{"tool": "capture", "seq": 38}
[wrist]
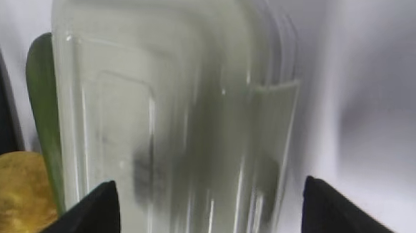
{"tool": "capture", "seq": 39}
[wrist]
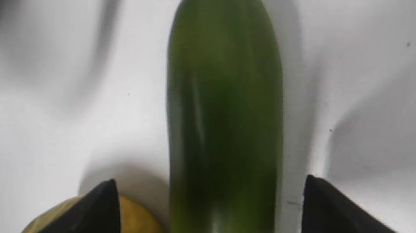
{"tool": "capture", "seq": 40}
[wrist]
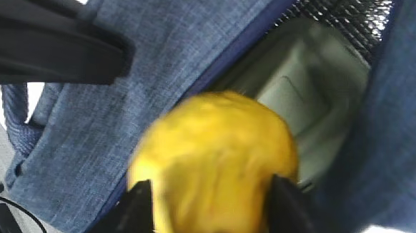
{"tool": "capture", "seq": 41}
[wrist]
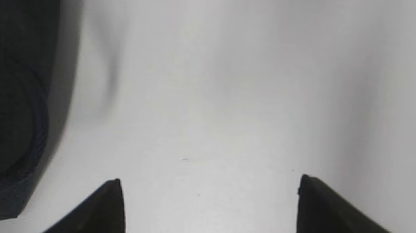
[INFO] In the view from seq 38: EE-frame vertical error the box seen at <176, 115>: Up: 0.033 m
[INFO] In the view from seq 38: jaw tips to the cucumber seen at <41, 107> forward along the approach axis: 0.098 m
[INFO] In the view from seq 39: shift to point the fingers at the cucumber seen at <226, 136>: Right: 0.005 m, then up: 0.026 m
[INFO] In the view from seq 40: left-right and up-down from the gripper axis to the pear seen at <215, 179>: Right: 0.002 m, then up: 0.015 m
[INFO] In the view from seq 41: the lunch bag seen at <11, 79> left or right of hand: Left
